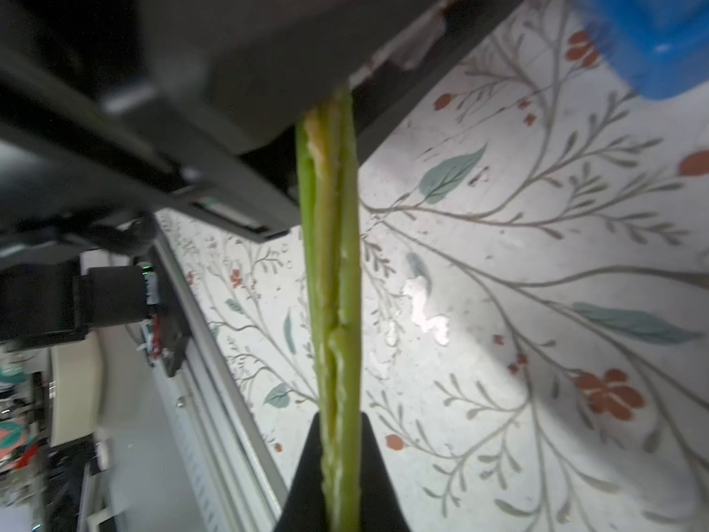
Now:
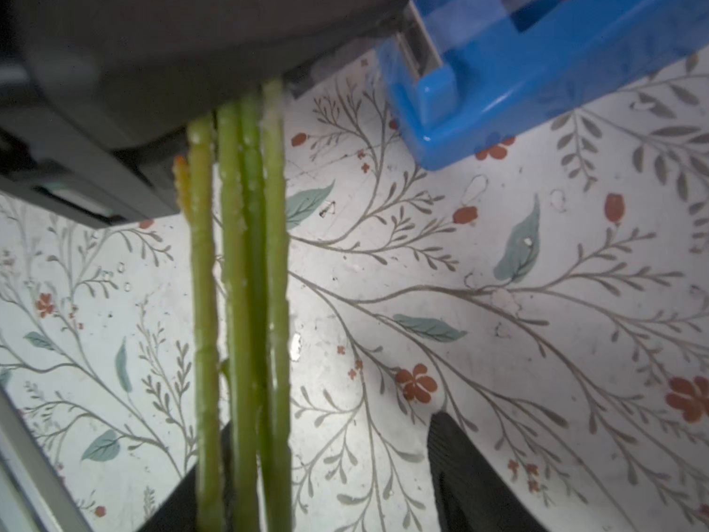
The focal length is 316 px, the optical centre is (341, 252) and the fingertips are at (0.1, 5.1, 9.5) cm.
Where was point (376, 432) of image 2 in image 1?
[547, 441]
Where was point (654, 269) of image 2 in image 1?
out of view
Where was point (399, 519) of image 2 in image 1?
out of view
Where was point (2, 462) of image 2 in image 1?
[217, 393]
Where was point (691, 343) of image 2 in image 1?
out of view
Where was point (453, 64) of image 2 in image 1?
out of view
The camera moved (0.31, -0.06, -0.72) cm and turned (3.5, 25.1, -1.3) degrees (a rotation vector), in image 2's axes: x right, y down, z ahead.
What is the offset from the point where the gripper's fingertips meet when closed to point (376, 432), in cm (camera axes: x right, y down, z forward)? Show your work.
Match in image 1: (547, 441)
Lens distortion: small
With the camera's turn undone = (547, 441) rotated by (-3.5, -25.1, 1.3) degrees = (385, 439)
Shift in x = 385 - 376 = 9 px, too small to triangulate
Depth ~ 13.4 cm
Right of the camera ~ 1.5 cm
Down from the camera ~ 7.1 cm
From the fingertips = (right, down, depth) - fingertips = (1.5, 7.1, 13.4) - (0.1, 5.1, 9.5) = (1.4, 2.0, 3.9) cm
Between the fingers? no
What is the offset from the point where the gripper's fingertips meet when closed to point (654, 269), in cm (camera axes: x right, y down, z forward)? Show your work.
Match in image 1: out of view, so can't triangulate
Depth ~ 10.8 cm
Right of the camera = (x - centre x) * depth / focal length = (654 - 341) * 10.8 / 316 = 10.7 cm
Down from the camera = (y - centre y) * depth / focal length = (269 - 252) * 10.8 / 316 = 0.6 cm
From the fingertips = (right, down, depth) - fingertips = (10.7, 0.6, 10.8) - (0.1, 5.1, 9.5) = (10.6, -4.5, 1.3) cm
Between the fingers? no
